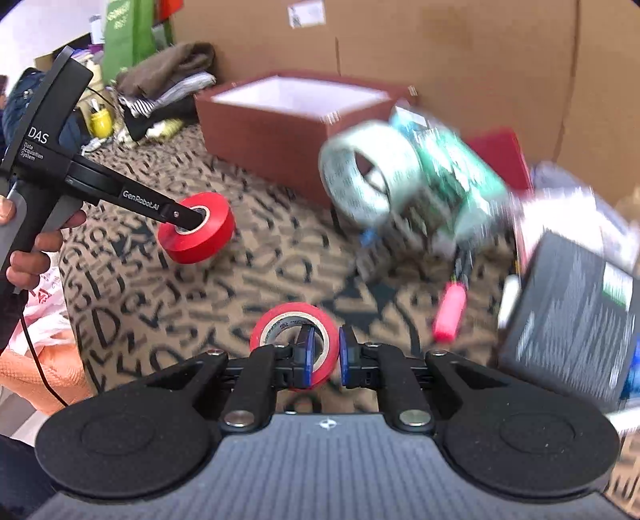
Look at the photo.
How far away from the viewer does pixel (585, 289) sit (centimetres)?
13.9 centimetres
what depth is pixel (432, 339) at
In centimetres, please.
20.5 centimetres
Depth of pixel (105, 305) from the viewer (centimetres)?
24.1 centimetres
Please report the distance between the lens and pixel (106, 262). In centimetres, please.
28.6 centimetres
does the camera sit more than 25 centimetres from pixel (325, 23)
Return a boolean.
true
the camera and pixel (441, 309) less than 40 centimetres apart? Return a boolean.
true
